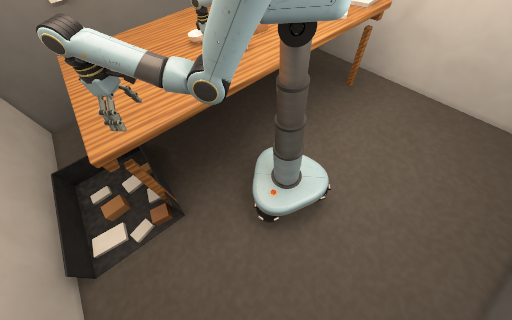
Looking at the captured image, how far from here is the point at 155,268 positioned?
127.6cm

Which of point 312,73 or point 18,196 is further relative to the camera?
point 312,73

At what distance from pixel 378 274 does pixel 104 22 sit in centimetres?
300.4

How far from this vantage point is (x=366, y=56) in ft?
7.127

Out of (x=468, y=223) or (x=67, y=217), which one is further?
(x=67, y=217)

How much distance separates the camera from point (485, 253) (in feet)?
3.791

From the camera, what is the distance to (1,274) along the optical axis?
93.0 centimetres

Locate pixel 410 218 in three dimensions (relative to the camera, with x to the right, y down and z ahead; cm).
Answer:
(103.0, 39.0, 130.4)

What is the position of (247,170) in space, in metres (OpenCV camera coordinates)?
(-0.071, 0.088, 1.635)

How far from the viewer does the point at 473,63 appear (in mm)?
1550

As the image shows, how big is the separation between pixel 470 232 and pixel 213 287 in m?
1.632

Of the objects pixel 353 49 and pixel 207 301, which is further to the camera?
pixel 353 49

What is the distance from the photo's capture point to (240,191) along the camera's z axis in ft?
5.025

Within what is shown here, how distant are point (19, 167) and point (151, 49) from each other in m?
1.303

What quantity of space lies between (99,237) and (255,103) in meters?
1.753

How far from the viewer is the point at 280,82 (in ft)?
2.293

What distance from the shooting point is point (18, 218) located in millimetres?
1183

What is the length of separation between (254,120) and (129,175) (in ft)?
4.059

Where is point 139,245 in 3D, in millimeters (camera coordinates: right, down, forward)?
(-809, 594, 1359)

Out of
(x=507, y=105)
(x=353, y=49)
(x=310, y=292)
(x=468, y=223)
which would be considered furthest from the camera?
(x=353, y=49)

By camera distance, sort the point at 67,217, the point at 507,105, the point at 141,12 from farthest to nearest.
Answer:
the point at 141,12, the point at 507,105, the point at 67,217

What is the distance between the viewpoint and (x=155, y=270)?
1269mm

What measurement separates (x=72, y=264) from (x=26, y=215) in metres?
0.457
